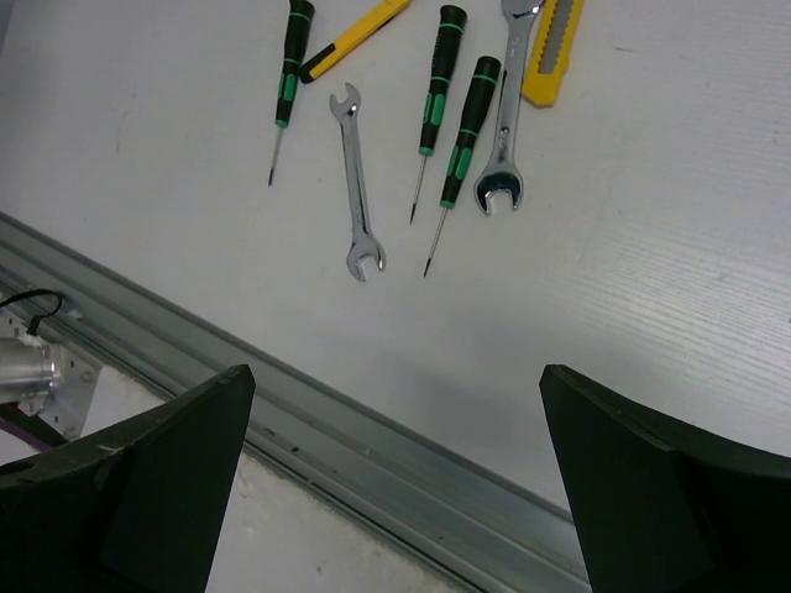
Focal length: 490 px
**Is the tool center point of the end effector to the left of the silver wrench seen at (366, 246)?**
No

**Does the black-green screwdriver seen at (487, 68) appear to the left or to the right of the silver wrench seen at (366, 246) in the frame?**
Right

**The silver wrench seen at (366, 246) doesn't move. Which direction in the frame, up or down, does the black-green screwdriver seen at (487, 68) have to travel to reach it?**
Down

